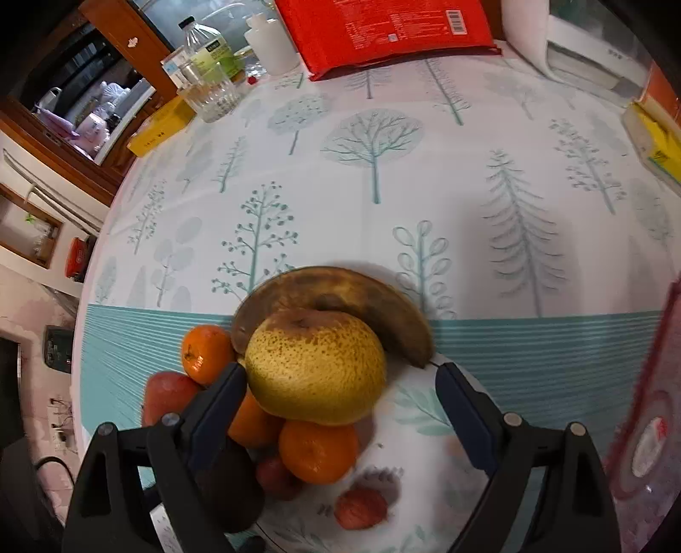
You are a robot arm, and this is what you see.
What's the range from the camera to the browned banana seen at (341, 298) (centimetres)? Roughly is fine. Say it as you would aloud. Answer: fourteen centimetres
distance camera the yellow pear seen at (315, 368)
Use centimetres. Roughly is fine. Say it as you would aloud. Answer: ten centimetres
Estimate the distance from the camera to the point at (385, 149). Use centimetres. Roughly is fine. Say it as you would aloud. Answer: twenty centimetres
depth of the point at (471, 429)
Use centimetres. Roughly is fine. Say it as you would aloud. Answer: eight centimetres
